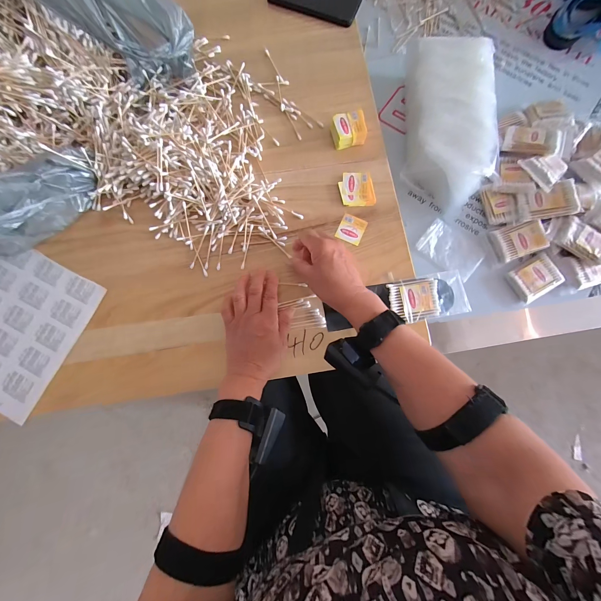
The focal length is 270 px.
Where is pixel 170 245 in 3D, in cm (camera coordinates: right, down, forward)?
(-20.2, -8.5, 41.3)

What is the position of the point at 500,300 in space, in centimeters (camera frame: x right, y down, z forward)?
(34.7, 0.0, 46.1)

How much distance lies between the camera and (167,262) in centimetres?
40.6

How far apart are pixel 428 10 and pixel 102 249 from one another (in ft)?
2.49

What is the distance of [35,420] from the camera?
1.244 ft

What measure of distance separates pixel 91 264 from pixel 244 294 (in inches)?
9.85

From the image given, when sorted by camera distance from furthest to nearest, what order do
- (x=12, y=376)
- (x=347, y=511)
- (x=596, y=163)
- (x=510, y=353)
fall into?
(x=510, y=353), (x=596, y=163), (x=12, y=376), (x=347, y=511)

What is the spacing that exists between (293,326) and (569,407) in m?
1.08

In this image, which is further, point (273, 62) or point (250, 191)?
point (273, 62)

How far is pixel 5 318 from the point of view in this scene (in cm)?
40.1

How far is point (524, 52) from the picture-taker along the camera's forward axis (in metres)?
0.52

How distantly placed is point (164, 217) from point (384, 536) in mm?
459

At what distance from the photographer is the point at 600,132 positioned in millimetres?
474

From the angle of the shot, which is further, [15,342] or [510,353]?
[510,353]

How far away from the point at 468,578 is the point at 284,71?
25.50 inches

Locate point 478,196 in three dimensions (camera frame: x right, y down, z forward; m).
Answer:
(0.314, -0.184, 0.470)

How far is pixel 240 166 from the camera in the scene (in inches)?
16.75

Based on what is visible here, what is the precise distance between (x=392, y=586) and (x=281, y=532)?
0.20m

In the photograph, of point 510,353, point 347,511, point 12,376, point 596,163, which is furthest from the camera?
point 510,353

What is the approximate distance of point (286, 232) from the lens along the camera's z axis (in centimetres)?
41.7

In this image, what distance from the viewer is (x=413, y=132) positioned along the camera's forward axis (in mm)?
454

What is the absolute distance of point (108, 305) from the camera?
0.40 metres

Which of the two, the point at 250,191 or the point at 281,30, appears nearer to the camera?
the point at 250,191
